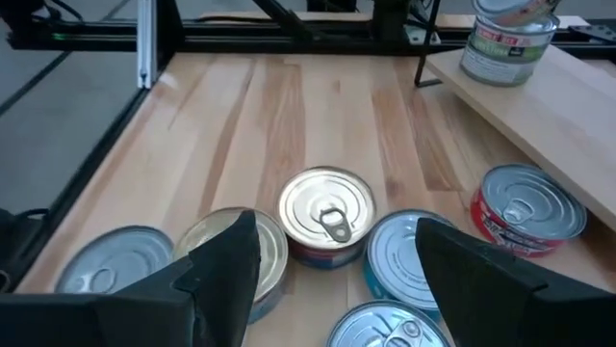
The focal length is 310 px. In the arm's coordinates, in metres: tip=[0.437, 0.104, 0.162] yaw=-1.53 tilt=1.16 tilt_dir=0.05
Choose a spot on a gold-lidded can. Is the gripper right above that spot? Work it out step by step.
Gold-lidded can: pixel (327, 212)
Spot straight below the gripper: below the picture
Error right in the picture ~ 0.001 m
Error up in the picture ~ 0.101 m
Picture right, in the arm's axes = (cos(yaw), sin(yaw)) = (cos(-1.53), sin(-1.53)) = (0.041, -0.999)
Picture up, in the arm's axes = (-sin(yaw), cos(yaw)) = (0.999, 0.041)
Move = error right * picture right + error up * picture up = 0.001 * (0.041, -0.999) + 0.101 * (0.999, 0.041) = (0.101, 0.003) m
Target = tip + move = (0.437, 0.104) + (0.101, 0.003) = (0.538, 0.107) m
Distance to move = sqrt(0.101**2 + 0.003**2) = 0.101 m
Lined up (within 0.02 m)? 0.101 >= 0.02, so no
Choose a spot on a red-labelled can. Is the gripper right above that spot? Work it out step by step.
Red-labelled can: pixel (525, 208)
Spot straight below the gripper: below the picture
Error right in the picture ~ 0.177 m
Error up in the picture ~ 0.114 m
Picture right, in the arm's axes = (cos(yaw), sin(yaw)) = (cos(-1.53), sin(-1.53)) = (0.041, -0.999)
Picture up, in the arm's axes = (-sin(yaw), cos(yaw)) = (0.999, 0.041)
Move = error right * picture right + error up * picture up = 0.177 * (0.041, -0.999) + 0.114 * (0.999, 0.041) = (0.121, -0.172) m
Target = tip + move = (0.437, 0.104) + (0.121, -0.172) = (0.558, -0.068) m
Distance to move = sqrt(0.121**2 + (-0.172)**2) = 0.210 m
Lined up (within 0.02 m)? 0.210 >= 0.02, so no
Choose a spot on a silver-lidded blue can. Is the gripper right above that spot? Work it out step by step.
Silver-lidded blue can: pixel (409, 255)
Spot straight below the gripper: below the picture
Error right in the picture ~ 0.064 m
Error up in the picture ~ 0.068 m
Picture right, in the arm's axes = (cos(yaw), sin(yaw)) = (cos(-1.53), sin(-1.53)) = (0.041, -0.999)
Picture up, in the arm's axes = (-sin(yaw), cos(yaw)) = (0.999, 0.041)
Move = error right * picture right + error up * picture up = 0.064 * (0.041, -0.999) + 0.068 * (0.999, 0.041) = (0.071, -0.061) m
Target = tip + move = (0.437, 0.104) + (0.071, -0.061) = (0.508, 0.043) m
Distance to move = sqrt(0.071**2 + (-0.061)**2) = 0.094 m
Lined up (within 0.02 m)? 0.094 >= 0.02, so no
